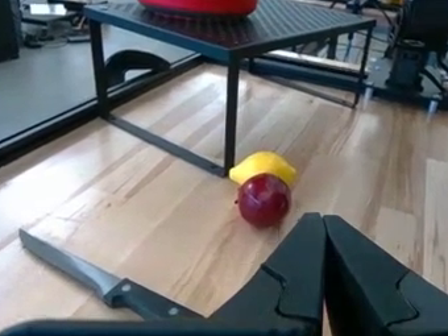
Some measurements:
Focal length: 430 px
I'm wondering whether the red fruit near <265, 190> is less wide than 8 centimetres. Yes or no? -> yes
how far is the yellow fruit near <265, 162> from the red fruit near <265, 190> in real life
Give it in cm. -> 5.3
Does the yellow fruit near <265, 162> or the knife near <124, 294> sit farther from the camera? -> yellow fruit
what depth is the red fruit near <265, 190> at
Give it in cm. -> 37.0
